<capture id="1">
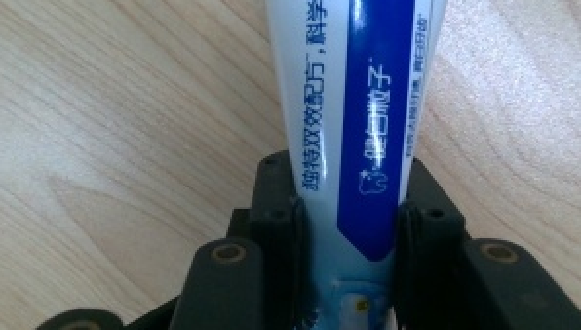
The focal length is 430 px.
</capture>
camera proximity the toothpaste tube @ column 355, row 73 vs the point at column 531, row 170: toothpaste tube @ column 355, row 73
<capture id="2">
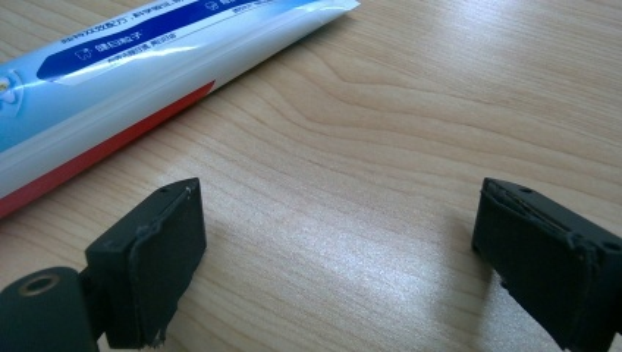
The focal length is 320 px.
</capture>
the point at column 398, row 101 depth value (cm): 12.9
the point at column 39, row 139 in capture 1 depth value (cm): 13.1
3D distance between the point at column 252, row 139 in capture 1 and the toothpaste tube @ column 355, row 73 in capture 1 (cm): 6.0
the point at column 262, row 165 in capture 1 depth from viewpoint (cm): 9.4
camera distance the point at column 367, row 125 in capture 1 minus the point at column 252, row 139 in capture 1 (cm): -5.4
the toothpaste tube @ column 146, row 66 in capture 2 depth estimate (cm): 10.4
